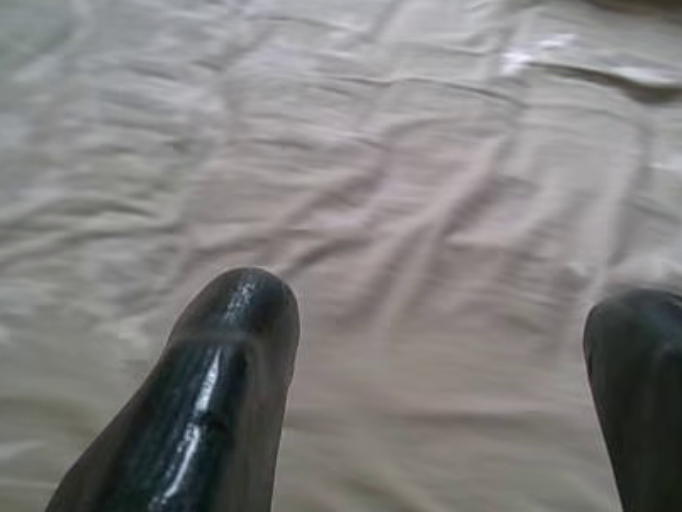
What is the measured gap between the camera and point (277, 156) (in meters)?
0.58

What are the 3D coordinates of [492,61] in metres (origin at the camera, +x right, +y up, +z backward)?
(0.165, 0.211, -0.739)

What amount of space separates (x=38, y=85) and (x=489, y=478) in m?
0.48

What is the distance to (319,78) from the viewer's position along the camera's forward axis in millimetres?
667

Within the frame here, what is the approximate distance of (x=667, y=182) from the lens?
640mm

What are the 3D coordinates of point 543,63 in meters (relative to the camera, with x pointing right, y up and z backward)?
(0.225, 0.215, -0.753)

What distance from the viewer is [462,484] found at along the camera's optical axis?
15.47 inches

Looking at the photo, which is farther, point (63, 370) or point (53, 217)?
point (53, 217)

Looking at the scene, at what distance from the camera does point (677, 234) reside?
0.58 metres

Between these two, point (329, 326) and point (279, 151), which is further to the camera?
point (279, 151)

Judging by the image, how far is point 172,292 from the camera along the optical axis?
0.47 m

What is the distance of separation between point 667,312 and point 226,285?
0.06 m

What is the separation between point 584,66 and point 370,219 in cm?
38.5

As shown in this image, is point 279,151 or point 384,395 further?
point 279,151

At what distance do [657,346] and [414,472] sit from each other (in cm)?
34.0

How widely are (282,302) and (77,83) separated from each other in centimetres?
56.9

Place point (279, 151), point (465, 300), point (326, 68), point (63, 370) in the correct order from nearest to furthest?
point (63, 370)
point (465, 300)
point (279, 151)
point (326, 68)

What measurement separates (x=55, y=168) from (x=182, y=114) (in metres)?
0.12

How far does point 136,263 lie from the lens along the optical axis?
47.7 centimetres

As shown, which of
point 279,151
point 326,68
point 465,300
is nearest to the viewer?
point 465,300

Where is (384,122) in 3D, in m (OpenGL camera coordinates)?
(0.040, 0.122, -0.634)

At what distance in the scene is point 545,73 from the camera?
0.74 m

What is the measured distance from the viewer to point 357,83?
0.67 m
